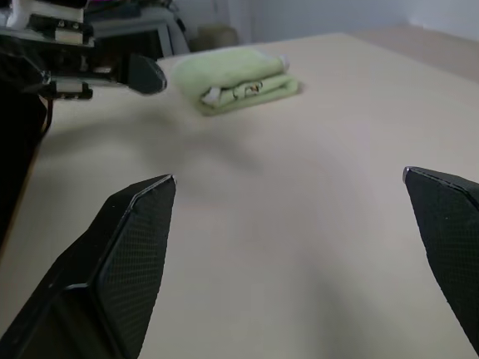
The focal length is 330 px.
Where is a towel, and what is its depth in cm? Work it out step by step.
Pixel: (224, 81)
Edge pixels: (181, 91), (288, 63)
Size in the image = √((288 - 181)² + (91 - 63)²) = 111 px
Actual size ≈ 15.2 cm
Distance = focal length · actual size / size in the image = 330 · 15.2 / 111 = 45.2 cm
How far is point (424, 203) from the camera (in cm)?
9.0
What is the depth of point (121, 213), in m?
0.068
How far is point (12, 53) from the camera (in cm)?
22.1
